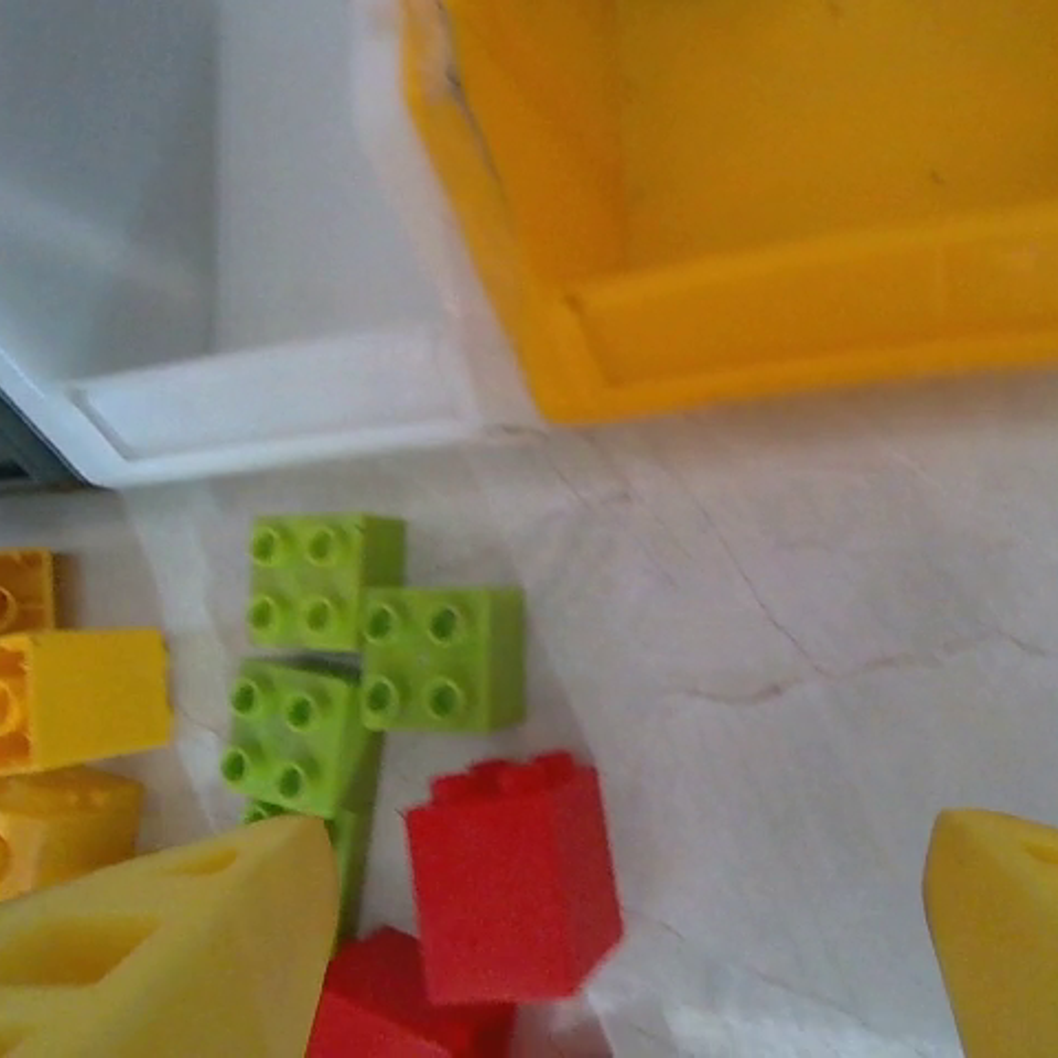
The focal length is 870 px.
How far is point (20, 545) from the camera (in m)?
0.262
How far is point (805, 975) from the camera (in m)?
0.177
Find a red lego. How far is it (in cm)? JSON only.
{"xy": [508, 843], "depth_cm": 16.8}
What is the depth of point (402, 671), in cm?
19.1
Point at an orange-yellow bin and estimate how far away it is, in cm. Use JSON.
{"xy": [724, 199], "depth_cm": 19.0}
